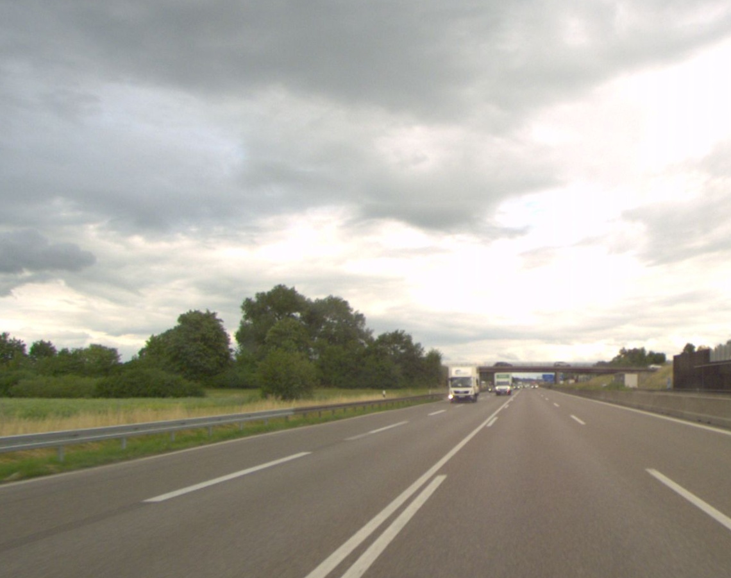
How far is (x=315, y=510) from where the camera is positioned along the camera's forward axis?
8.04 m

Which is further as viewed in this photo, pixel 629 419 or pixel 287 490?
pixel 629 419

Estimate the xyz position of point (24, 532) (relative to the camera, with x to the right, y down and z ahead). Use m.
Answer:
(-4.04, 3.06, 8.14)

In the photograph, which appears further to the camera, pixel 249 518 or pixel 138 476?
pixel 138 476

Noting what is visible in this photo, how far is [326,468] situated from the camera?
12.4 meters

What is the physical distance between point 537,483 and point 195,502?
17.2ft

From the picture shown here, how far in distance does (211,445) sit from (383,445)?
5.17 m

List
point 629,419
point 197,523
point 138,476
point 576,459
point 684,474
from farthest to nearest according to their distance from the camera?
point 629,419 > point 138,476 > point 576,459 > point 684,474 > point 197,523

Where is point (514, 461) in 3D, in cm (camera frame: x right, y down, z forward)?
(308, 355, 1151)

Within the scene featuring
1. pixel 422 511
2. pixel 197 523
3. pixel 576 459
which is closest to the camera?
pixel 422 511

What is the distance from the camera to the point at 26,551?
710 cm

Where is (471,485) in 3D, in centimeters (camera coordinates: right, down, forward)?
(172, 319, 915)

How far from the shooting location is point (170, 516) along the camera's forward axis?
8.49m

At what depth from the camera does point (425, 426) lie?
2314cm

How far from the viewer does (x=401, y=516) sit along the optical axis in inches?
285

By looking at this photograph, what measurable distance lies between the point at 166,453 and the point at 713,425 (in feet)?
53.9

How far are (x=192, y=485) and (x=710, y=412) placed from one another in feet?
53.2

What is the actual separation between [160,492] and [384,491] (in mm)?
3851

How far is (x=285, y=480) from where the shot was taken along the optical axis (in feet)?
36.0

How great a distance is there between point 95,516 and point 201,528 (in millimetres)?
2037

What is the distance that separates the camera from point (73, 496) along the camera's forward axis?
1076 centimetres

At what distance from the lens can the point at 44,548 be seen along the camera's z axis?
7147mm

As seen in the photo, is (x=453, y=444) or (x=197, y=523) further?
(x=453, y=444)
